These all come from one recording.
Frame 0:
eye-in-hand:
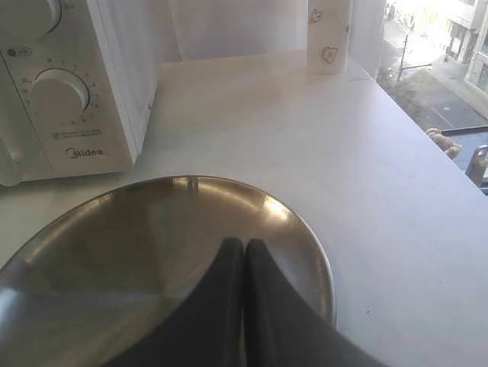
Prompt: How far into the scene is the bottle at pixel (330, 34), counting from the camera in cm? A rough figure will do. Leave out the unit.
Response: 57

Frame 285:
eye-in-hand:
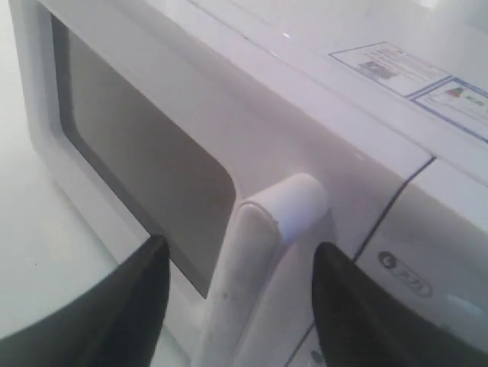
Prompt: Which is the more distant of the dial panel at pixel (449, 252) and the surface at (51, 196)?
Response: surface at (51, 196)

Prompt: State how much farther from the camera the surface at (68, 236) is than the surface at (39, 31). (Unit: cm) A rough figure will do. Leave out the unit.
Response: 6

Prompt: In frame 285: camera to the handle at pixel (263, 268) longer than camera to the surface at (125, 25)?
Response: no

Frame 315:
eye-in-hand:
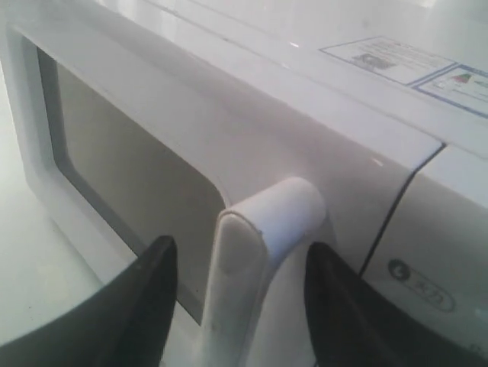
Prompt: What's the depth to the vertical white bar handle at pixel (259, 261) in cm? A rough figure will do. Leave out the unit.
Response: 10

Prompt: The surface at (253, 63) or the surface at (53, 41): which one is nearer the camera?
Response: surface at (253, 63)

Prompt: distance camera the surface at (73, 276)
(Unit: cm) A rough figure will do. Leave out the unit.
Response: 33

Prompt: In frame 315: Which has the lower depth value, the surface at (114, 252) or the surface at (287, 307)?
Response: surface at (287, 307)

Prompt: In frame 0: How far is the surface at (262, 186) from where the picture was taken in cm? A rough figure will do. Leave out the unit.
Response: 38

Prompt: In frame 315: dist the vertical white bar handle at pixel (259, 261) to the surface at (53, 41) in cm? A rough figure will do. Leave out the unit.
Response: 20

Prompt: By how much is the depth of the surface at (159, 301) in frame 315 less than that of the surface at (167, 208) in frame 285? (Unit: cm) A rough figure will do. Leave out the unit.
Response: 16

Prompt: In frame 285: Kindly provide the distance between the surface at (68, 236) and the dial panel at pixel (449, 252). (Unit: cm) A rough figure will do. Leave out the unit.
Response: 33

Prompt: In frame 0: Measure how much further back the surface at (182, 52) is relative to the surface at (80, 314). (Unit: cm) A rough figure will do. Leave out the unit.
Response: 46

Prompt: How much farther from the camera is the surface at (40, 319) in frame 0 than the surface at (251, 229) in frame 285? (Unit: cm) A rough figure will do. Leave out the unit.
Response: 15

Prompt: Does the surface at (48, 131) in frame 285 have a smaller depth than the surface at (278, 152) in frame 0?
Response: yes

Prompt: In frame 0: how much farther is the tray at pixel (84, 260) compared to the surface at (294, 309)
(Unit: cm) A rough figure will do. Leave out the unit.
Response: 23

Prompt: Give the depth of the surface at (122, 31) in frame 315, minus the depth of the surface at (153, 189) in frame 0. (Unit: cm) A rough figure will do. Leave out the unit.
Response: -19

